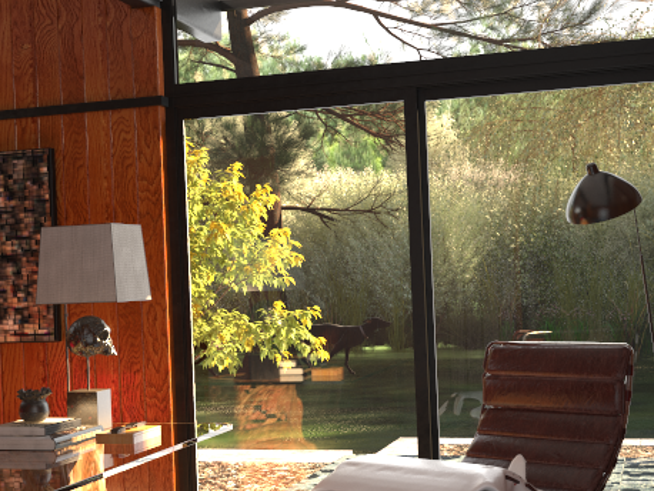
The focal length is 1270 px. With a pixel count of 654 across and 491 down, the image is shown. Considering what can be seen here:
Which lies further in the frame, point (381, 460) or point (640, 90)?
point (640, 90)

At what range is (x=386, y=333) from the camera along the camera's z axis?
5.33 m

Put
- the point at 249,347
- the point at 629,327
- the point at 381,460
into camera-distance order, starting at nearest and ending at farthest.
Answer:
1. the point at 381,460
2. the point at 629,327
3. the point at 249,347

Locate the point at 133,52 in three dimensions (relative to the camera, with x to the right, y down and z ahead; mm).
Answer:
(-853, -854, 5546)

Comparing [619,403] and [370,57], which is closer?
[619,403]

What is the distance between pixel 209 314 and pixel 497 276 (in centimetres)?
125

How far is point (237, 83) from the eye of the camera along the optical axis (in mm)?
5489

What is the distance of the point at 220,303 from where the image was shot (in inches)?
217

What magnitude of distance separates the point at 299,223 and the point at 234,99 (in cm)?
61

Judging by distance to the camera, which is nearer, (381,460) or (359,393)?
(381,460)

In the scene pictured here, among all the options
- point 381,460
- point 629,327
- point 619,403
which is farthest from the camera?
point 629,327

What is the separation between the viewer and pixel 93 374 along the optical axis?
557cm

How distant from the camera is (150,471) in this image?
18.0ft

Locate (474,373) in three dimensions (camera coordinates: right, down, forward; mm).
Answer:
(602, 526, 5284)

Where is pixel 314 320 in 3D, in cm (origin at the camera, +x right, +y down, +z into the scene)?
(-5, 32, 541)

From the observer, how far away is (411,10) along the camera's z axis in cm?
532

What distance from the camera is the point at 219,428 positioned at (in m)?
4.39

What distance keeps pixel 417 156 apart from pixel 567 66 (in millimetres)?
686

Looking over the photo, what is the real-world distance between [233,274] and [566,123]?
4.98 ft

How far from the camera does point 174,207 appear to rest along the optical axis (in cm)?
555

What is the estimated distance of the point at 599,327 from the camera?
16.9 ft

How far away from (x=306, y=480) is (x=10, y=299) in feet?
5.09

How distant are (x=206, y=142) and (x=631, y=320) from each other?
1922mm
